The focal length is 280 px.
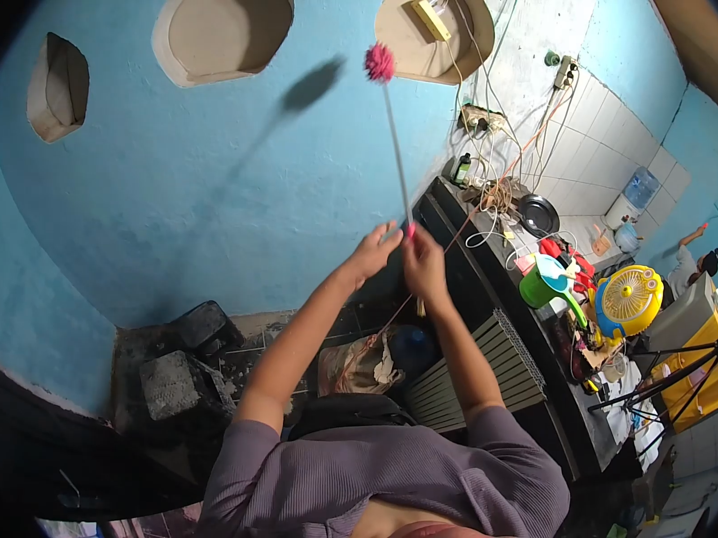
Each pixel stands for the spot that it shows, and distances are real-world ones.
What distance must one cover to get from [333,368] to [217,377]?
2.043ft

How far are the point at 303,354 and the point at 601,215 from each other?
273.1 centimetres

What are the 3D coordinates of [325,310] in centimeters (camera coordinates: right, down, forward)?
(-4.9, 6.1, 40.6)

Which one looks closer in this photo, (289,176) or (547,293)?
(547,293)

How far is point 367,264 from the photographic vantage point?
1.380ft

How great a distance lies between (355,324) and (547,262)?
1.20 metres

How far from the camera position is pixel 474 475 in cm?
17.5

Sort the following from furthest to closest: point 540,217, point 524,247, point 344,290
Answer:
1. point 540,217
2. point 524,247
3. point 344,290

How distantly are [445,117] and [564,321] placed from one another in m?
0.81

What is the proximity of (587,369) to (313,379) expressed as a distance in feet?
4.24

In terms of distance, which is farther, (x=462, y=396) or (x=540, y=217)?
(x=540, y=217)

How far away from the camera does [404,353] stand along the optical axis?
1.28m

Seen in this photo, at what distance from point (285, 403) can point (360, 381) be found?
0.89 m

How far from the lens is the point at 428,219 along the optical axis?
1168 mm

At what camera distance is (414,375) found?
4.236 ft

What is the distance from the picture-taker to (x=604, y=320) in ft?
1.91

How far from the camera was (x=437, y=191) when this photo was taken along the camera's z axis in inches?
43.78

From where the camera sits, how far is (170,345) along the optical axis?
135.1 centimetres

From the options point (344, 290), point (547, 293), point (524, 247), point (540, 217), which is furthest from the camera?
point (540, 217)

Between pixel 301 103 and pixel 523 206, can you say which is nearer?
pixel 301 103

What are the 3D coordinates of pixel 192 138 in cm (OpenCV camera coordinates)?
(-54.9, -41.7, 70.4)

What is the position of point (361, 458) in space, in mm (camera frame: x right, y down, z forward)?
(-1, 222, 270)

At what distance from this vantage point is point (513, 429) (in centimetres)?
28.4
